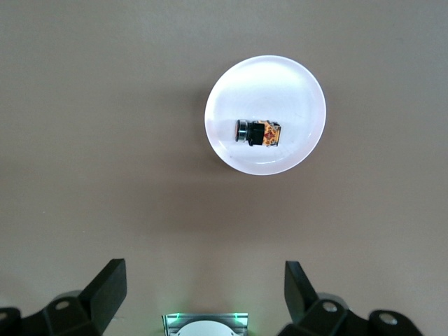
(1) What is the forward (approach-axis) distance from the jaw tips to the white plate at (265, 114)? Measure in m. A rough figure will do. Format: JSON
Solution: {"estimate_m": 0.28}
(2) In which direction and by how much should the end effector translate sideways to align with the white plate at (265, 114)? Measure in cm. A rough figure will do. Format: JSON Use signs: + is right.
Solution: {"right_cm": 8}
